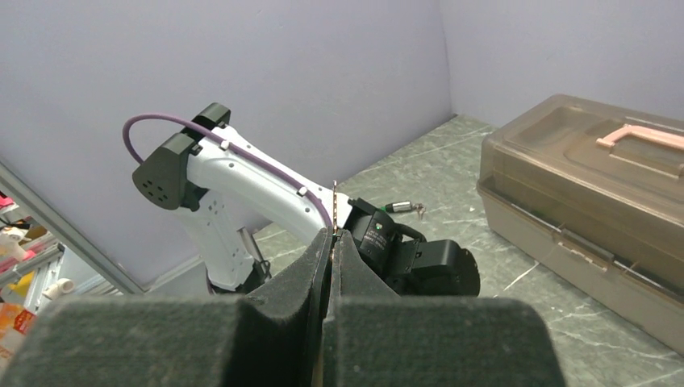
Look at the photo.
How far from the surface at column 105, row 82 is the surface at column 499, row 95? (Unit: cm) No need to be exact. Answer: 88 centimeters
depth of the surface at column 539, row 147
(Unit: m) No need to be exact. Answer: 0.52 meters
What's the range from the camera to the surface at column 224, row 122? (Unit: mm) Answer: 403 millimeters
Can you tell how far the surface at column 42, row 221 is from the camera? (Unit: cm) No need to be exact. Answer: 67 centimeters
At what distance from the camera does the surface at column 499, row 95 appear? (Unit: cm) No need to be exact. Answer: 90 centimeters
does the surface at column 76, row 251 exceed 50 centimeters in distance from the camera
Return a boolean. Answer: true
